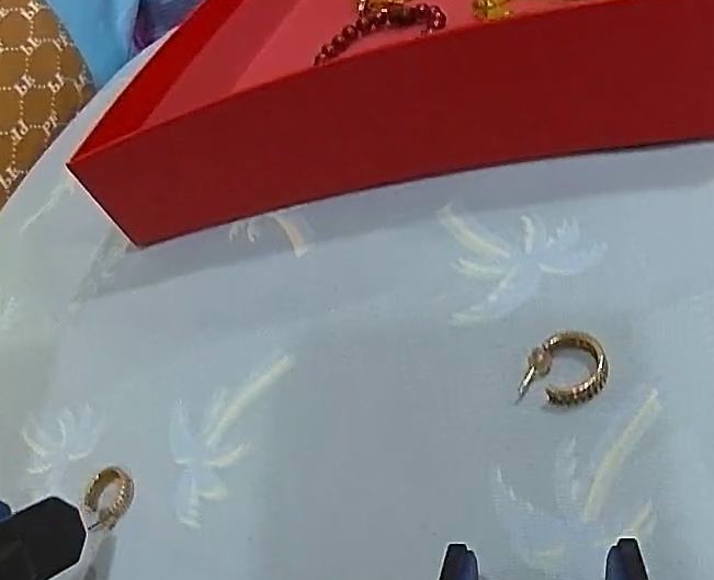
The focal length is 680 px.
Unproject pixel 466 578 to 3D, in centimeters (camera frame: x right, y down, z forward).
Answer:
(1.7, 4.7, 10.4)

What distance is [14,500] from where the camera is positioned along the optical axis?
0.714ft

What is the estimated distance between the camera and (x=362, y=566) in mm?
141

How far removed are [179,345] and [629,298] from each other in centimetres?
14.2

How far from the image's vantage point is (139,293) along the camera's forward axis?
256 millimetres

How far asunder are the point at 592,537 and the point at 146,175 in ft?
0.64

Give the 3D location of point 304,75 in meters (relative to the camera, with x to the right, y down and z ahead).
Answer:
(-0.018, -0.063, 0.193)

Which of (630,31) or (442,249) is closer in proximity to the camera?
(630,31)

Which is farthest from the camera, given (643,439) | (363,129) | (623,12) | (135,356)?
(135,356)

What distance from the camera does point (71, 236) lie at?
32.7 cm

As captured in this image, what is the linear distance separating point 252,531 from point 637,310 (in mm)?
108

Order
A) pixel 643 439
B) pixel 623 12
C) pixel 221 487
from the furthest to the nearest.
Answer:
pixel 221 487
pixel 623 12
pixel 643 439

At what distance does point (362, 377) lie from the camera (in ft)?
0.58

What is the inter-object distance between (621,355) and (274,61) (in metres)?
0.27

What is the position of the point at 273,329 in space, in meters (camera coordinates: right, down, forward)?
(-0.025, 0.011, 0.203)

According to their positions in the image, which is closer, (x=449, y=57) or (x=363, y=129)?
(x=449, y=57)

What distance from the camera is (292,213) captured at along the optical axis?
0.24 metres

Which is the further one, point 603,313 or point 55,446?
point 55,446

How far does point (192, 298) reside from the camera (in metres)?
0.23

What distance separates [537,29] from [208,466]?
145mm

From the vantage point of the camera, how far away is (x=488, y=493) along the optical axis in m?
0.14

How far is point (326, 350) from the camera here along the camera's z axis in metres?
0.19

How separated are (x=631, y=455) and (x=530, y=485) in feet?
0.07
